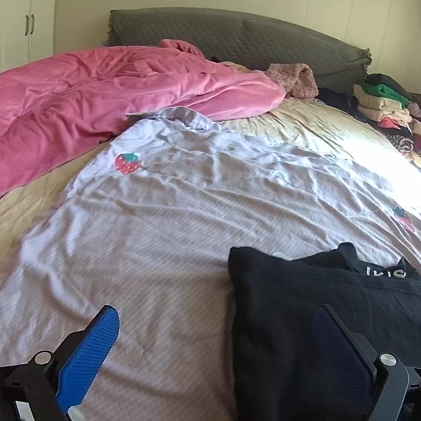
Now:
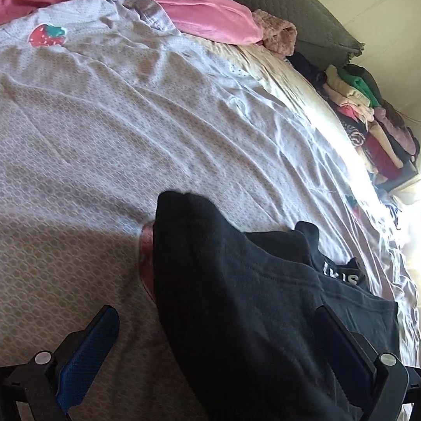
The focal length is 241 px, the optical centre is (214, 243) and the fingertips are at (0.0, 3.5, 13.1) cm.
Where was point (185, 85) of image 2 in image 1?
[237, 176]
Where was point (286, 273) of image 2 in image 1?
[323, 275]
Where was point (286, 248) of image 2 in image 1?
[326, 263]
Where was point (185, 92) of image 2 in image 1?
[238, 182]
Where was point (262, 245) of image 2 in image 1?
[302, 261]
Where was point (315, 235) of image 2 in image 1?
[351, 248]
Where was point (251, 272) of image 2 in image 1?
[290, 277]
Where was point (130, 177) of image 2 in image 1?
[220, 246]
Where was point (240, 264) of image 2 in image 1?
[278, 274]
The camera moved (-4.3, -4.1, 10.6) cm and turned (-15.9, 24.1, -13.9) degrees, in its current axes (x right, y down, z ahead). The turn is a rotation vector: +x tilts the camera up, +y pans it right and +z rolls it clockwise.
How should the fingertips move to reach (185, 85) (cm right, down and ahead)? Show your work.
In image 1: (237, 176)
Lens distortion: too large to triangulate
Depth ≈ 22.3 cm
Right of the camera ≈ -3.3 cm
Down from the camera ≈ -17.5 cm
Offset = (right, down, depth) − fingertips = (-3.3, -17.5, 22.3) − (0.0, 3.5, 13.1) = (-3.3, -21.0, 9.2) cm
Is that point where the fingertips would close? no
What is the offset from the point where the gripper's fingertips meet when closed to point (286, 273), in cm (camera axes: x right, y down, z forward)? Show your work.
In image 1: (323, 275)
Lens distortion: too large to triangulate
Depth ≈ 16.8 cm
Right of the camera ≈ 5.2 cm
Down from the camera ≈ 2.2 cm
Offset = (right, down, depth) − fingertips = (5.2, 2.2, 16.8) − (0.0, 3.5, 13.1) = (5.2, -1.3, 3.7) cm
Is that point where the fingertips would close? no
